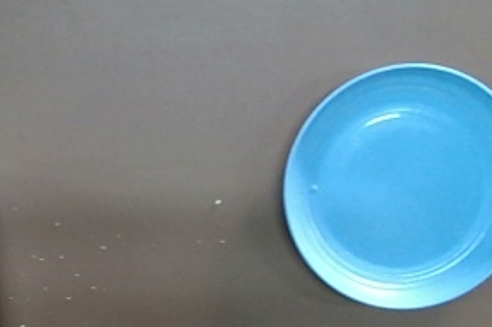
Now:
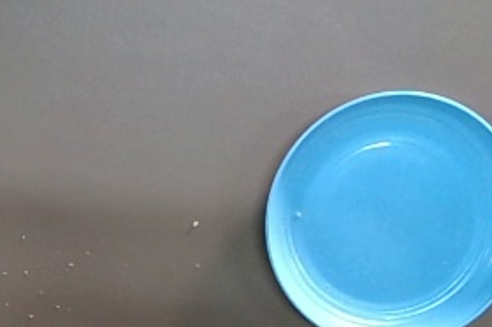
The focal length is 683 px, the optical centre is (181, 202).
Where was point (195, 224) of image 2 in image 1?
[218, 202]
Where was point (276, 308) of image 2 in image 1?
[298, 277]
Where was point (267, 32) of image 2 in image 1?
[276, 17]
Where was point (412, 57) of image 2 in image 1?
[414, 31]
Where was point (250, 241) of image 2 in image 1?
[270, 215]
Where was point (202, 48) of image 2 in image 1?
[215, 35]
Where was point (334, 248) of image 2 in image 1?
[351, 217]
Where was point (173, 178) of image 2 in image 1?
[194, 160]
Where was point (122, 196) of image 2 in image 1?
[147, 179]
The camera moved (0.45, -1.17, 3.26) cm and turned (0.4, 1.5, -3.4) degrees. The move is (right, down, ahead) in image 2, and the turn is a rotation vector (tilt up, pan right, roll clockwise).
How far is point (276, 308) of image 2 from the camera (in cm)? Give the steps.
Same point in image 1: (298, 277)
Lens distortion: small
Corrected for the turn = (298, 277) rotated by (-0.4, -1.5, 3.4) degrees = (275, 288)
Parallax in y = 288 - 308 = -20 px
Pixels from centre = 288 - 202 = 86 px
Depth = (focal length * move down - pixels from centre * move ahead) / parallax = (683 * (-1.17) - 86 * 3.26) / (-20) = (-799.11 - 280.36) / (-20) = -1079.47 / (-20) = 54.0 cm
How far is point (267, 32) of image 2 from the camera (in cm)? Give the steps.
Same point in image 1: (276, 17)
Lens distortion: small
Corrected for the turn = (276, 17) rotated by (-0.4, -1.5, 3.4) degrees = (268, 28)
Parallax in y = 28 - 32 = -4 px, too small to triangulate
Depth ≈ 51.4 cm
